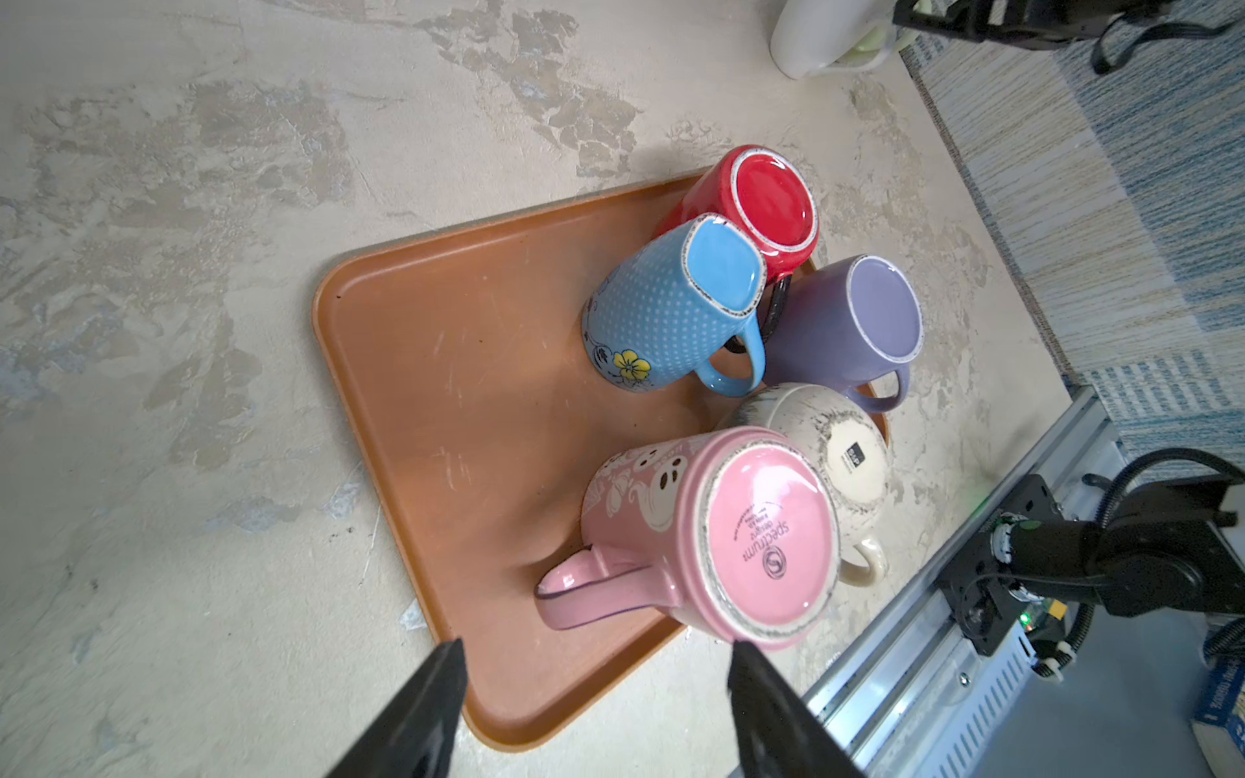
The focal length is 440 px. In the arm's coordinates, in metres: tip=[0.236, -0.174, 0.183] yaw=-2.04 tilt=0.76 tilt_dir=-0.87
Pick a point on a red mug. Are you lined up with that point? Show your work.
Red mug: at (754, 187)
Where the gripper would land if lowered straight down: (490, 536)
Gap right in the picture ≈ 0.146 m
Gap up in the picture ≈ 0.198 m
Picture right, in the arm's axes = (cos(yaw), sin(yaw)) = (cos(-2.04), sin(-2.04)) = (-0.452, -0.892)
Picture up, in the arm's axes = (-sin(yaw), cos(yaw)) = (0.892, -0.452)
Move = gap right × picture right + gap up × picture up = 0.146 × (-0.452, -0.892) + 0.198 × (0.892, -0.452) = (0.111, -0.220) m
Target = tip + move = (0.236, -0.174) + (0.111, -0.220) = (0.347, -0.394) m
Length of the move = √(0.111² + (-0.220)²) = 0.246 m
Lined up (within 0.02 m)? 0.246 ≥ 0.02, so no
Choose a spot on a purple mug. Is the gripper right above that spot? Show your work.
Purple mug: at (849, 333)
Where the gripper would land if lowered straight down: (490, 536)
Gap right in the picture ≈ 0.214 m
Gap up in the picture ≈ 0.114 m
Picture right, in the arm's axes = (cos(yaw), sin(yaw)) = (cos(-2.04), sin(-2.04)) = (-0.452, -0.892)
Picture up, in the arm's axes = (-sin(yaw), cos(yaw)) = (0.892, -0.452)
Move = gap right × picture right + gap up × picture up = 0.214 × (-0.452, -0.892) + 0.114 × (0.892, -0.452) = (0.005, -0.242) m
Target = tip + move = (0.236, -0.174) + (0.005, -0.242) = (0.241, -0.416) m
Length of the move = √(0.005² + (-0.242)²) = 0.242 m
Lined up (within 0.02 m)? 0.242 ≥ 0.02, so no
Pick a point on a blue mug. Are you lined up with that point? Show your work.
Blue mug: at (672, 303)
Where the gripper would land if lowered straight down: (490, 536)
Gap right in the picture ≈ 0.076 m
Gap up in the picture ≈ 0.111 m
Picture right, in the arm's axes = (cos(yaw), sin(yaw)) = (cos(-2.04), sin(-2.04)) = (-0.452, -0.892)
Picture up, in the arm's axes = (-sin(yaw), cos(yaw)) = (0.892, -0.452)
Move = gap right × picture right + gap up × picture up = 0.076 × (-0.452, -0.892) + 0.111 × (0.892, -0.452) = (0.065, -0.118) m
Target = tip + move = (0.236, -0.174) + (0.065, -0.118) = (0.301, -0.292) m
Length of the move = √(0.065² + (-0.118)²) = 0.135 m
Lined up (within 0.02 m)? 0.135 ≥ 0.02, so no
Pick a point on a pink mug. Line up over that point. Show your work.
Pink mug: at (711, 528)
Where the gripper would land if lowered straight down: (490, 536)
Gap right in the picture ≈ 0.071 m
Gap up in the picture ≈ 0.011 m
Picture right, in the arm's axes = (cos(yaw), sin(yaw)) = (cos(-2.04), sin(-2.04)) = (-0.452, -0.892)
Picture up, in the arm's axes = (-sin(yaw), cos(yaw)) = (0.892, -0.452)
Move = gap right × picture right + gap up × picture up = 0.071 × (-0.452, -0.892) + 0.011 × (0.892, -0.452) = (-0.022, -0.068) m
Target = tip + move = (0.236, -0.174) + (-0.022, -0.068) = (0.214, -0.242) m
Length of the move = √((-0.022)² + (-0.068)²) = 0.071 m
Lined up to begin with (within 0.02 m)? 0.071 ≥ 0.02, so no
